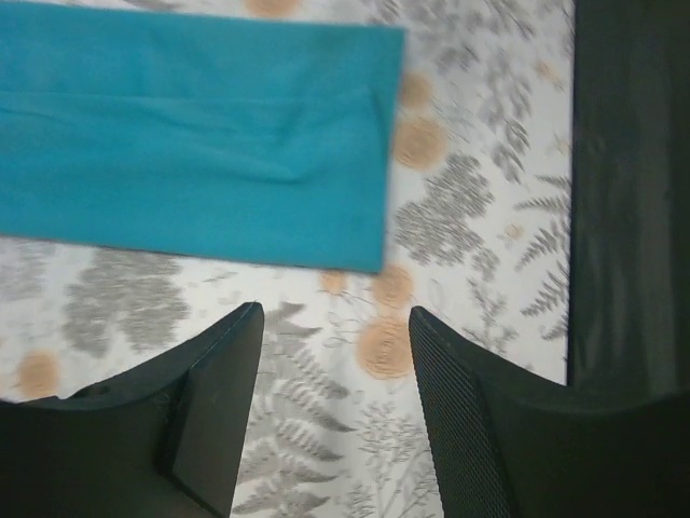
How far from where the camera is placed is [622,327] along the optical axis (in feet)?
0.88

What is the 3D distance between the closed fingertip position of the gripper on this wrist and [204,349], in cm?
5.8

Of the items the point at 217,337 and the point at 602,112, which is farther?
the point at 602,112

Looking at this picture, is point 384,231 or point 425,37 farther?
point 425,37

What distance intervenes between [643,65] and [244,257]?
320 mm

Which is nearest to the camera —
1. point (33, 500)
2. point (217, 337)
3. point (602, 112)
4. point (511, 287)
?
point (33, 500)

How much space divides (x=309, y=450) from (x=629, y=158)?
0.960 feet

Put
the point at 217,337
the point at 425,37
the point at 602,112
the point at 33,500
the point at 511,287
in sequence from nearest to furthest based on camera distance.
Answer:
1. the point at 33,500
2. the point at 217,337
3. the point at 511,287
4. the point at 602,112
5. the point at 425,37

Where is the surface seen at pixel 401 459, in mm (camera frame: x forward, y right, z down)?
(260, 40, 121)

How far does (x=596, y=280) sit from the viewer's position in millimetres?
275

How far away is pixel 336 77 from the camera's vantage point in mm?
316

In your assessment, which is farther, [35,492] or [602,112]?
[602,112]

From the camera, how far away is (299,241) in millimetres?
289

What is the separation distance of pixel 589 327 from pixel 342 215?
0.18 m

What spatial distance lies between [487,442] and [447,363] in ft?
0.09

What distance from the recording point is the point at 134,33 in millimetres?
335

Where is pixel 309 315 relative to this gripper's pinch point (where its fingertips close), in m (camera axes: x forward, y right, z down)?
(0.132, -0.016, 0.017)

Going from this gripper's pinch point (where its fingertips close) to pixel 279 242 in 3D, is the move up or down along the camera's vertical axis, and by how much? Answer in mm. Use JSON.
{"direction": "up", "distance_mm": 32}

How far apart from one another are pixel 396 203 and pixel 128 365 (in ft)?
0.70

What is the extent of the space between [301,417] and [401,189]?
16.7cm

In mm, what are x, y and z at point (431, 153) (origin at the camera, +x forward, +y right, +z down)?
(301, 68, -78)

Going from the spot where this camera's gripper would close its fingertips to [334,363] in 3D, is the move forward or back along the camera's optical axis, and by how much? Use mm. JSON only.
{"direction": "forward", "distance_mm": 125}

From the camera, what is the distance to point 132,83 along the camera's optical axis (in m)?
0.33

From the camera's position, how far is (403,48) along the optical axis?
0.32 m

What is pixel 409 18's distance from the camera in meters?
0.33

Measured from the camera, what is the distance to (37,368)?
0.29 meters

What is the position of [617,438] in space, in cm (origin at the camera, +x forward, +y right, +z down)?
(4.3, 2.9, 1.8)
